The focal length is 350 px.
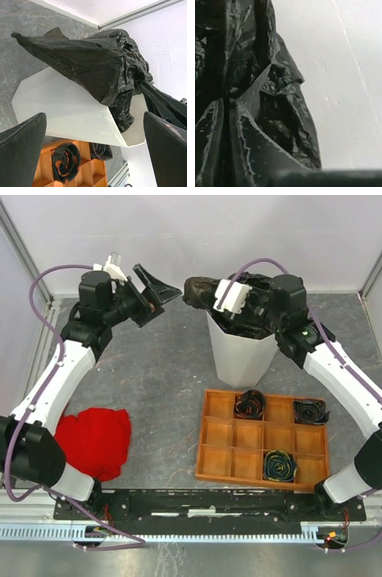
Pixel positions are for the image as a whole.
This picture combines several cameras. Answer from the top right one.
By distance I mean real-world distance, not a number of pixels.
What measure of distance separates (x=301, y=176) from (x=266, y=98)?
0.640 ft

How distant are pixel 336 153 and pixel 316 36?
19.4cm

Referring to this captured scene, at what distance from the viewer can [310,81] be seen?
1.753ft

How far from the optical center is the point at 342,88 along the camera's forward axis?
1.705 feet

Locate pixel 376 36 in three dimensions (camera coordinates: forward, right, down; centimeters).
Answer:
(46.6, 10.9, -7.3)

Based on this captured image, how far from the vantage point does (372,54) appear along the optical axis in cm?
47.8

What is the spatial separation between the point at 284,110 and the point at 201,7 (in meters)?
0.098

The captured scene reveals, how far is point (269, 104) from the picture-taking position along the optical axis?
0.232 metres

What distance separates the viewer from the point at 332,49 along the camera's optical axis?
0.497 m

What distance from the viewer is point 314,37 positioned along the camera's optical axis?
49.9 cm

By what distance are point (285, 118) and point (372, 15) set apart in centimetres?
26.9

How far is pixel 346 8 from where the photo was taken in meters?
0.464

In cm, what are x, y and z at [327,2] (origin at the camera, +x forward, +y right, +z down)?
(46.9, 4.9, -12.1)

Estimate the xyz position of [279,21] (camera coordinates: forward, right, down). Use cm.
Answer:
(50.8, -1.4, -10.4)

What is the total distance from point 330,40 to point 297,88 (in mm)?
267

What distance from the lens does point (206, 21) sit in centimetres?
16.1

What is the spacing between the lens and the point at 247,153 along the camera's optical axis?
3.55 inches
